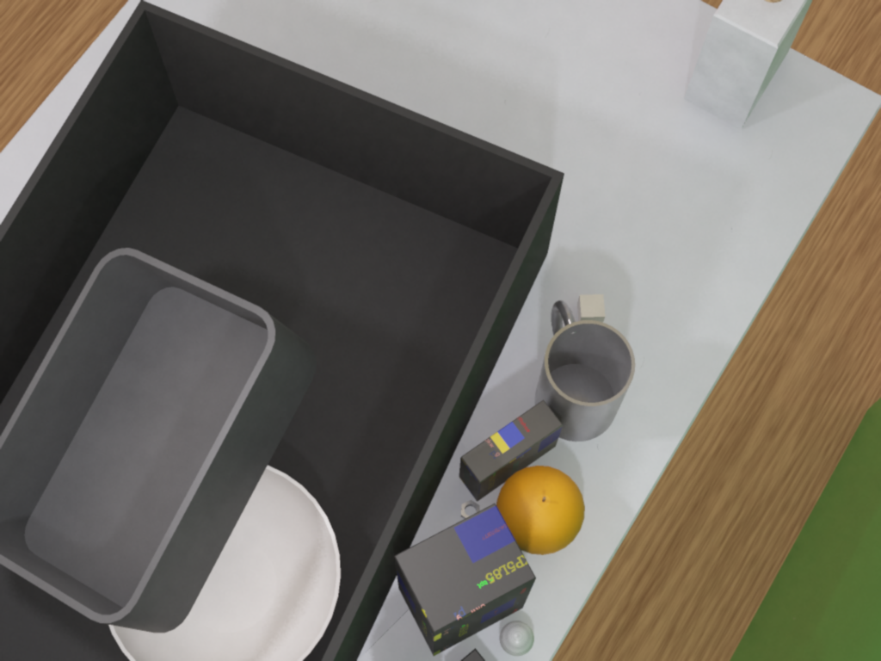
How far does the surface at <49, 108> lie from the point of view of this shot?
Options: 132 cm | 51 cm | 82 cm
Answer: 132 cm
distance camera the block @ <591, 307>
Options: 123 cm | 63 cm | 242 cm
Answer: 123 cm
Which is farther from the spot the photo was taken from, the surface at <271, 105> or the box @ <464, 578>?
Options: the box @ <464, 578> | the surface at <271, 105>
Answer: the surface at <271, 105>
